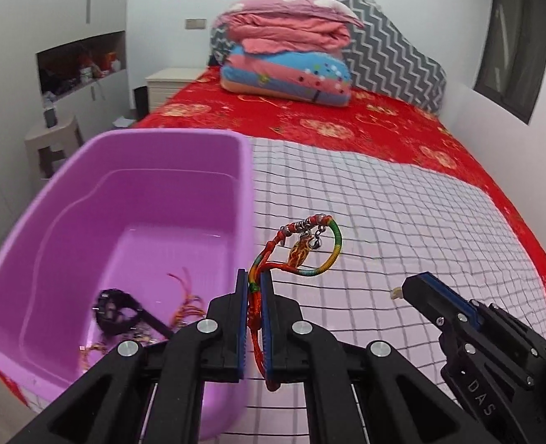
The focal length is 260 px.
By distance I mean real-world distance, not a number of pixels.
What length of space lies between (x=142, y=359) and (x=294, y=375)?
0.155ft

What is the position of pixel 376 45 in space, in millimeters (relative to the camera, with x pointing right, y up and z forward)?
(763, 1225, 1368)

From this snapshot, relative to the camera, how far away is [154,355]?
6.8 cm

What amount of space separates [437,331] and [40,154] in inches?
67.95

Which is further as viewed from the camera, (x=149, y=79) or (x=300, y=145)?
(x=149, y=79)

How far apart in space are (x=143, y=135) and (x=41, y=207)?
0.186m

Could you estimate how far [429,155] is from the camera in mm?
973

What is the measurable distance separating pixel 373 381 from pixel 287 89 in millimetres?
1198

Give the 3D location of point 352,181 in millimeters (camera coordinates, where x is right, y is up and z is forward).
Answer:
(218, 108, 665)

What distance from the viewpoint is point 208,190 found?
391mm

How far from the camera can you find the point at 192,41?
5.214 feet

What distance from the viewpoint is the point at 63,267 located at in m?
0.237

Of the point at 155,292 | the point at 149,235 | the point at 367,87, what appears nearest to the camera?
the point at 155,292

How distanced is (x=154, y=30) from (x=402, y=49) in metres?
1.969

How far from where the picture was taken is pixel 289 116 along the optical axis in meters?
0.984

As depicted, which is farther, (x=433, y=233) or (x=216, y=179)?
(x=433, y=233)

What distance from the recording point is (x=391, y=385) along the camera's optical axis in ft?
0.173

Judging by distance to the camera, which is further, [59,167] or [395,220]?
[59,167]

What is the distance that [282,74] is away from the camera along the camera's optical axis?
3.284 feet

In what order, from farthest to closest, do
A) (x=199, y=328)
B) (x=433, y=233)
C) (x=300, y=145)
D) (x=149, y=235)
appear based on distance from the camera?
(x=300, y=145) > (x=433, y=233) > (x=149, y=235) > (x=199, y=328)

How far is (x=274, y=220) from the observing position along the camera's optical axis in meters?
0.496

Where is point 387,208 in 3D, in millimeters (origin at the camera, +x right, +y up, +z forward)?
(293, 33, 604)

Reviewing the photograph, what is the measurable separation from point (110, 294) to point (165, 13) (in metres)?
2.188
